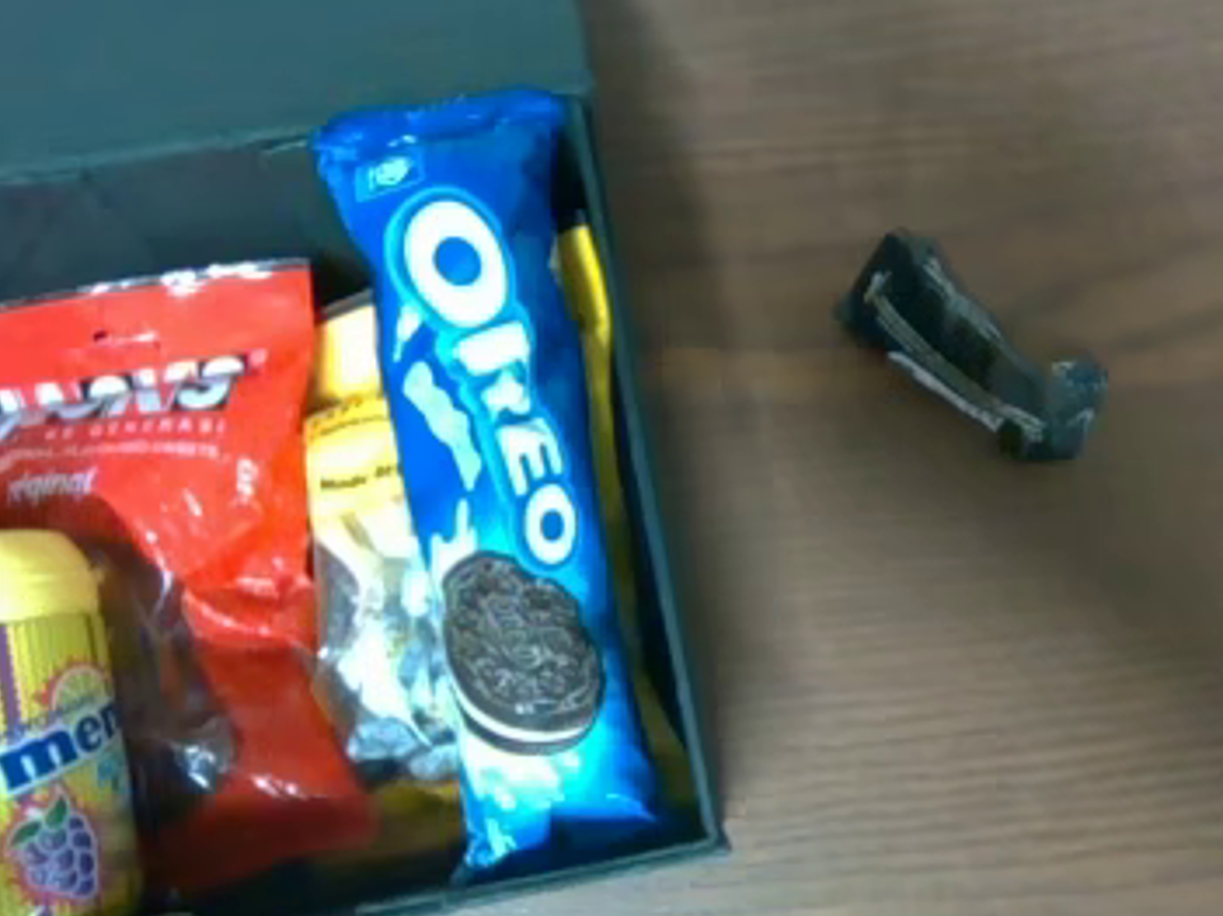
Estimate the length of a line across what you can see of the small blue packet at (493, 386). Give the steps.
Physical size: about 17.0 cm
Edge pixels: (434, 106), (590, 838)
Size in the image = sqrt((590 - 434)^2 + (838 - 106)^2) = 748 px
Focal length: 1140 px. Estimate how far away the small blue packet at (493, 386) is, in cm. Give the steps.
Distance = focal length * physical size / size in the image = 1140 * 17.0 / 748 = 25.9 cm
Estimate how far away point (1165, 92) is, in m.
0.370
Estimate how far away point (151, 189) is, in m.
0.266
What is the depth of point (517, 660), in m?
0.240
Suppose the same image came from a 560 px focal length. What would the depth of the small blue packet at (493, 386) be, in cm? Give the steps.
Distance = focal length * physical size / size in the image = 560 * 17.0 / 748 = 12.7 cm
